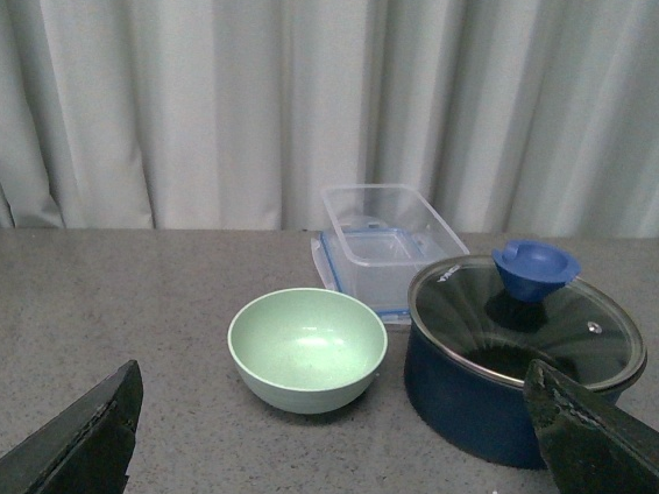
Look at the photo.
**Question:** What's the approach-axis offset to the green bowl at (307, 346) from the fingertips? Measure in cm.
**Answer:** Roughly 28 cm.

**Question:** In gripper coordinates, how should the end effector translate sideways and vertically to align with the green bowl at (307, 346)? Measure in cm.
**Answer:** Right by 1 cm; down by 23 cm.

